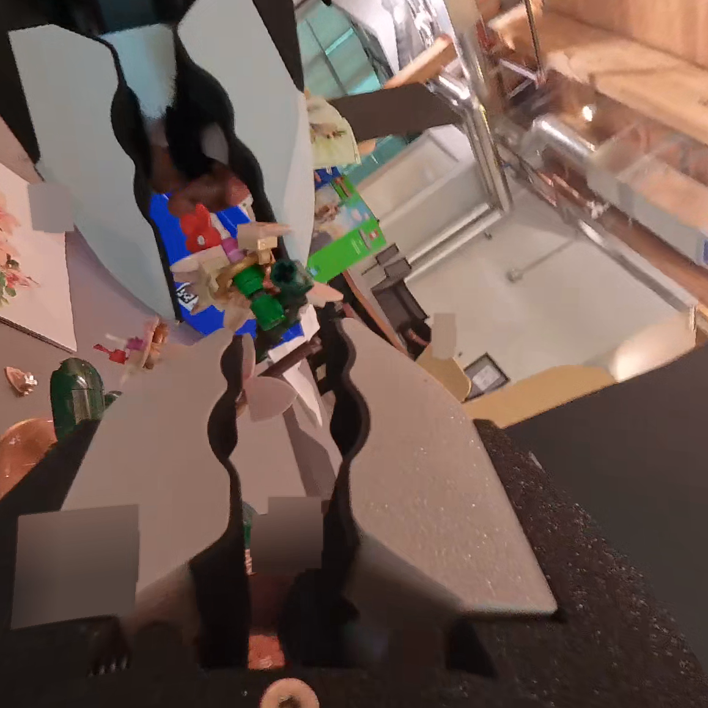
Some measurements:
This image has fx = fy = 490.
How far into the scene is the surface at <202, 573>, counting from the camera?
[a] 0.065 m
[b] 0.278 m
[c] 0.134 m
a
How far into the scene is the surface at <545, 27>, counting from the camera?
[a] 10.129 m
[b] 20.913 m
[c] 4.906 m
c
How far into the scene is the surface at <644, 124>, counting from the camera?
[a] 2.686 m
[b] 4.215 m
b
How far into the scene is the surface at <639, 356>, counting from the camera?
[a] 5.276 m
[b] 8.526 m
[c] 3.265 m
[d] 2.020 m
a
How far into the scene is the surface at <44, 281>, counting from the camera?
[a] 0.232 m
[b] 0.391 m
b
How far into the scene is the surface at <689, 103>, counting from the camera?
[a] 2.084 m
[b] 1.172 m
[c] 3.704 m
c
